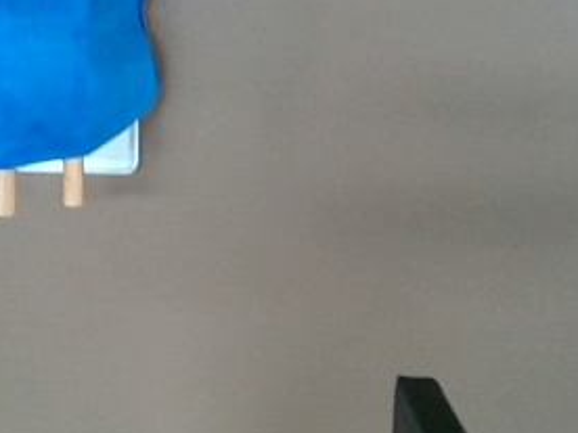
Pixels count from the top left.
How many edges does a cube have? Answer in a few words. Twelve edges
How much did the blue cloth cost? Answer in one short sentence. I can't tell its price from the photo.
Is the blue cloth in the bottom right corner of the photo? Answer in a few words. No, it's at the top left.
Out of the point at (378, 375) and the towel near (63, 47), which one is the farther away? the point at (378, 375)
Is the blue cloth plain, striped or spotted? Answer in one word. Plain
